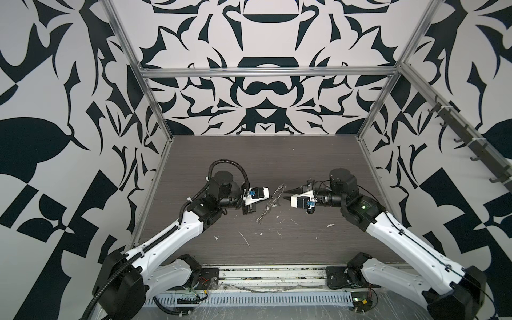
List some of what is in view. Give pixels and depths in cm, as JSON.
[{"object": "white slotted cable duct", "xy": [252, 299], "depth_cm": 71.7}]
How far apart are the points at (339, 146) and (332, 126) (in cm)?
13.1
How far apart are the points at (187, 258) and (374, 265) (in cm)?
60.0
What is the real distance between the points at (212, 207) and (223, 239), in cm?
33.3
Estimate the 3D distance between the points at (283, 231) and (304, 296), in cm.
23.6
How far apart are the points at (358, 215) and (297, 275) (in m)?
0.398
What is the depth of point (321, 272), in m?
0.771
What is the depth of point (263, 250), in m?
0.823
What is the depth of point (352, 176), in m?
0.542
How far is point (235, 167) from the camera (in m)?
0.542
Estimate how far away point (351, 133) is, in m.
1.275
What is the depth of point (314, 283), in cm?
74.7
